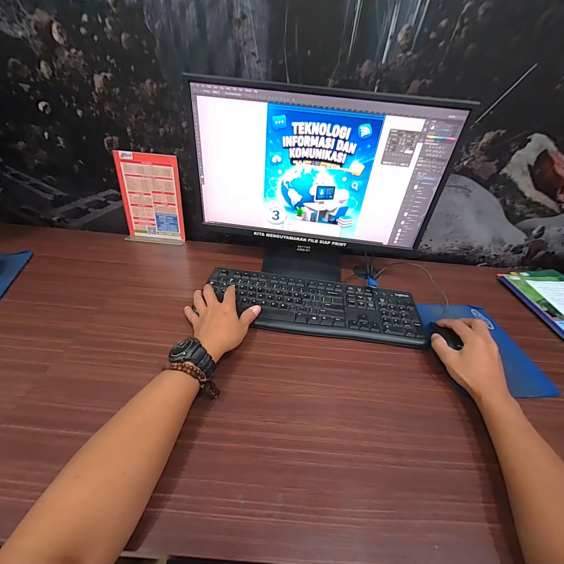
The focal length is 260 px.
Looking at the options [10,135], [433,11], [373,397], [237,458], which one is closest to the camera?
[237,458]

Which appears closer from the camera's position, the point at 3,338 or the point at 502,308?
the point at 3,338

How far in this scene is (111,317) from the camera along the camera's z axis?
19.18 inches

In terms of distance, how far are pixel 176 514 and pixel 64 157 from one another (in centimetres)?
77.7

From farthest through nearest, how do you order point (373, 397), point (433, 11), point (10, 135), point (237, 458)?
1. point (10, 135)
2. point (433, 11)
3. point (373, 397)
4. point (237, 458)

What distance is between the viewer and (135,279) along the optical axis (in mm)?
588

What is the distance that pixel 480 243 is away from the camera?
73.0 centimetres

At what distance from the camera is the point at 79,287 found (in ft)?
1.785

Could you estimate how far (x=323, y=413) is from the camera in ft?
1.235

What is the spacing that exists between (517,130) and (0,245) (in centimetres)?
119.4

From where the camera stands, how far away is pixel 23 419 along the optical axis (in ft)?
1.128

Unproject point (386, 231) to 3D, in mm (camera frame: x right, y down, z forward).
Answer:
(227, -111, 578)

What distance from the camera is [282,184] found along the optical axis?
0.545m

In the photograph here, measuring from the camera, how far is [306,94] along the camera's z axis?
0.457m

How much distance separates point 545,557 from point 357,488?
174 millimetres

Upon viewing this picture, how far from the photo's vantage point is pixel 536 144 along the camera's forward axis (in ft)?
1.889

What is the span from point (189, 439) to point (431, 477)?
1.000 feet

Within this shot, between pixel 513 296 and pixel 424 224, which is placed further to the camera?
pixel 513 296

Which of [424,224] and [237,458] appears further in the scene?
[424,224]

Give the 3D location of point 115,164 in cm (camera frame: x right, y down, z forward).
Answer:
(-39.9, -28.3, 63.7)

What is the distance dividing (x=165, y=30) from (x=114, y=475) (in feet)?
2.294

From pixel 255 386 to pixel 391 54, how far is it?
646 millimetres

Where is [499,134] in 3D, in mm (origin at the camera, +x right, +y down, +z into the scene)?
(466, -318, 569)
